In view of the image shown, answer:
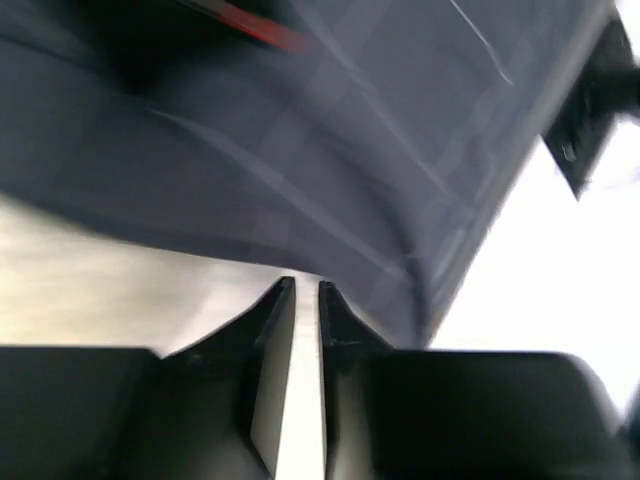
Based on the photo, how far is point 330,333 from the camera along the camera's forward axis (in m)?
0.091

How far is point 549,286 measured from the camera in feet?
1.649

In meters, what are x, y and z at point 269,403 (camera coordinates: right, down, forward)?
(-0.012, 0.038, 0.093)

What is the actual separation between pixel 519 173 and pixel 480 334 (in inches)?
7.23

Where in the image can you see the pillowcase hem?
[300, 150]

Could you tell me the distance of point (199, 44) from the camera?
171mm

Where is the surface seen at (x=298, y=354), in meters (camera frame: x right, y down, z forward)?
(-0.018, 0.090, 0.319)

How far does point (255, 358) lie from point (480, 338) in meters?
0.423

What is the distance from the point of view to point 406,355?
34 millimetres

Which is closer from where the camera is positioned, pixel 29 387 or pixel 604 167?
pixel 29 387

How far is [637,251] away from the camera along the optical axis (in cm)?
62.9

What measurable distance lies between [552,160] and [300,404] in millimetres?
396

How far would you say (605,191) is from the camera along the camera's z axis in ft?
1.767

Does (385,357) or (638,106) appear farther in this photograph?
(638,106)

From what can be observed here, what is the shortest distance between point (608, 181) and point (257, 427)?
0.629 meters

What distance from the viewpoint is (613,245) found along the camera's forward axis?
58.0cm

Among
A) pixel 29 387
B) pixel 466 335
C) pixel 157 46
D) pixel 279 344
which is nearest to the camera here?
pixel 29 387

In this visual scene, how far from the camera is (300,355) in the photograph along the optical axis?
0.321 m
